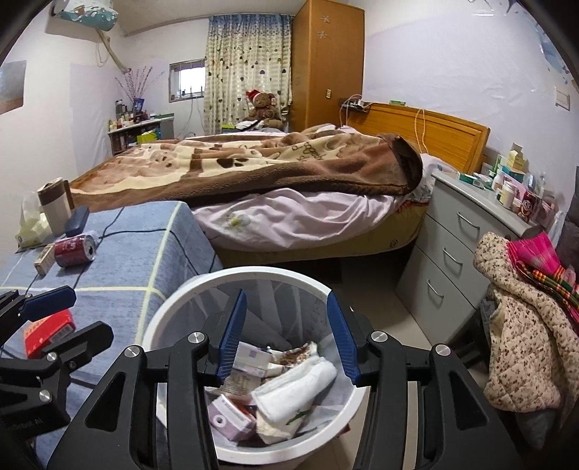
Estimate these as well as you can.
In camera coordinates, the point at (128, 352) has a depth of six centimetres.
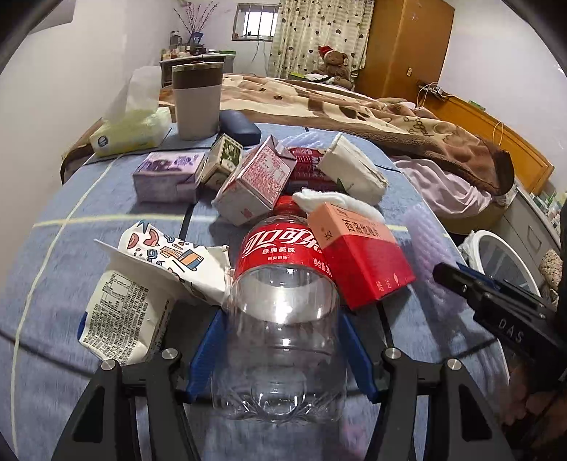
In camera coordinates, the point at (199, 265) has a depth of eleven centimetres.
